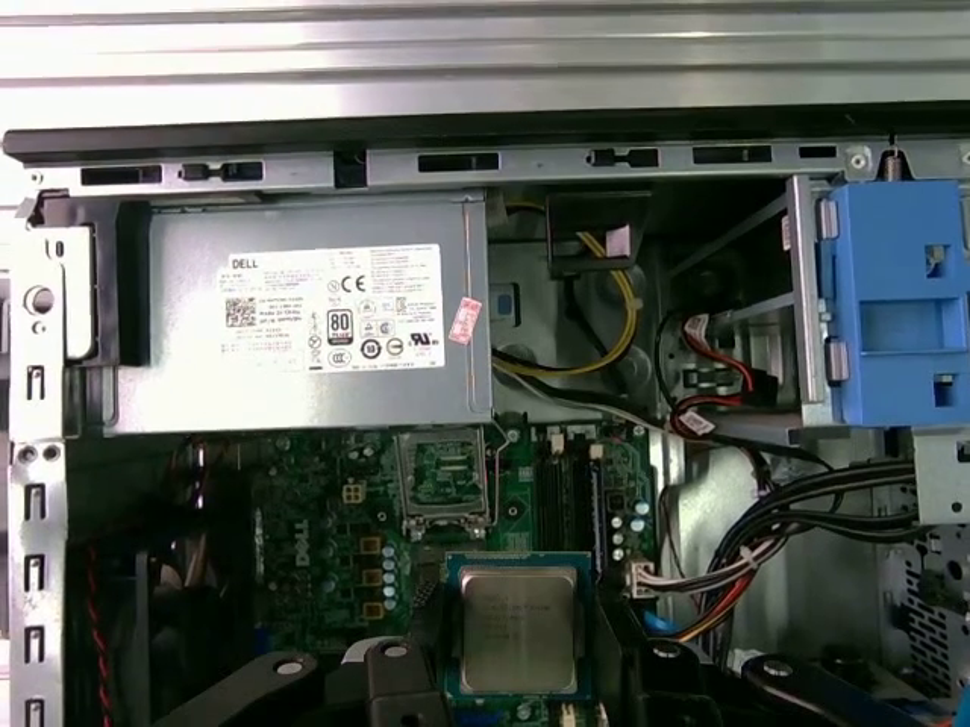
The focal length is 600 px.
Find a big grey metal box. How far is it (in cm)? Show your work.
Position in the image: (300, 314)
Endpoints: (292, 201), (300, 427)
Apparent span = sqrt((300 - 292)^2 + (427 - 201)^2) = 226 px
Actual span ≈ 7.8 cm
Distance = focal length * actual span / apparent span = 600 * 7.8 / 226 = 20.7 cm
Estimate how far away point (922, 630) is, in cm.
34.3
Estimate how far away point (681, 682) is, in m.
0.107
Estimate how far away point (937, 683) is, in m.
0.333
